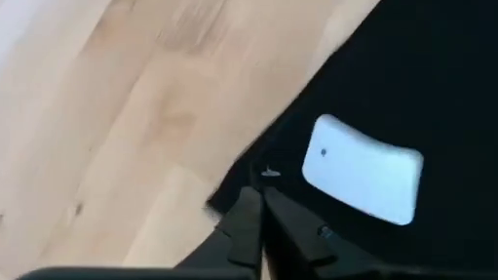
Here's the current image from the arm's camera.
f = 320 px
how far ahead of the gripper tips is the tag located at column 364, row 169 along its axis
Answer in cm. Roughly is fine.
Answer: 7 cm
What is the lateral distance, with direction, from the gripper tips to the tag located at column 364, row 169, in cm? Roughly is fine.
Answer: 6 cm right
